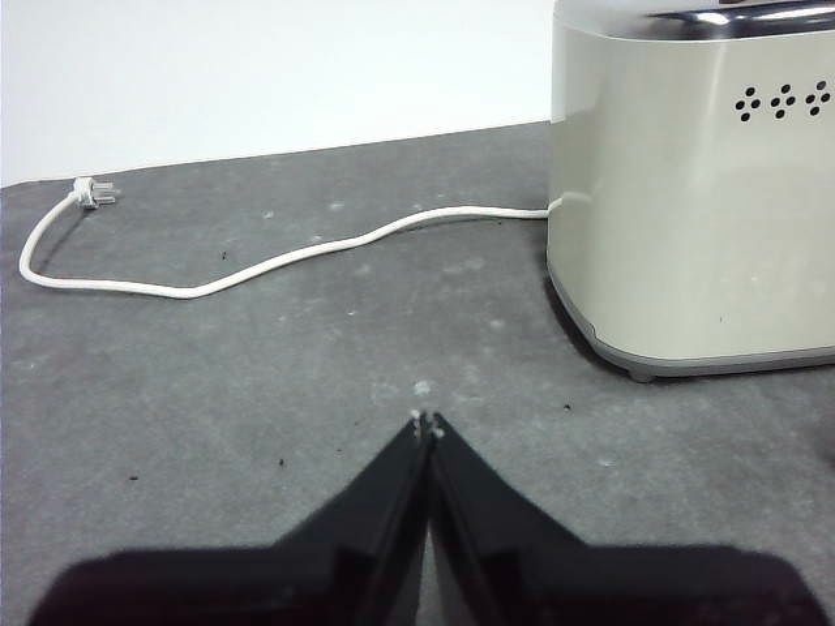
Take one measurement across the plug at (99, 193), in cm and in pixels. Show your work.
Real size ≈ 4.1 cm
Edges: (75, 193), (116, 193)
Size in the image = 116 − 75 = 41 px
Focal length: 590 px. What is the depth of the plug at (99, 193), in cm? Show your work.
Depth = focal length × real size / size in the image = 590 × 4.1 / 41 = 59.0 cm
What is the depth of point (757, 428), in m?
0.281
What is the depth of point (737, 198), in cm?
24.6
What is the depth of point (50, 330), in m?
0.413
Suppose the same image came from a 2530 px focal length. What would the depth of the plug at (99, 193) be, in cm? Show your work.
Depth = focal length × real size / size in the image = 2530 × 4.1 / 41 = 253.0 cm
